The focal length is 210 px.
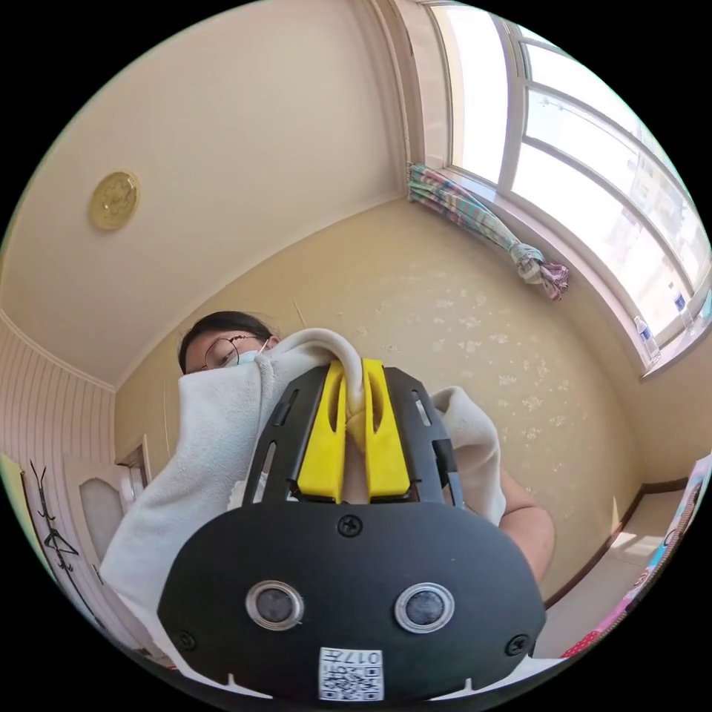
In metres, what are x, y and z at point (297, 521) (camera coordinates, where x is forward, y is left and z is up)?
(0.046, 0.018, -0.044)

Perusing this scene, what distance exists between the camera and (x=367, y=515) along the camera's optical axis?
0.048m

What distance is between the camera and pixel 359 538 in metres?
0.043

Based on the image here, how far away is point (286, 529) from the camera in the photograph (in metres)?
0.044

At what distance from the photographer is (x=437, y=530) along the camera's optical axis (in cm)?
4.3

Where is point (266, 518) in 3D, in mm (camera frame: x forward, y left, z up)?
(46, 27, -44)

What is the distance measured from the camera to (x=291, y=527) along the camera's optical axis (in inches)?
1.74

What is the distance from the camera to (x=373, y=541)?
1.65 inches

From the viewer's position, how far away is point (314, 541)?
0.137ft

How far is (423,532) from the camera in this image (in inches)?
1.70

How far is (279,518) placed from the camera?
1.81 inches
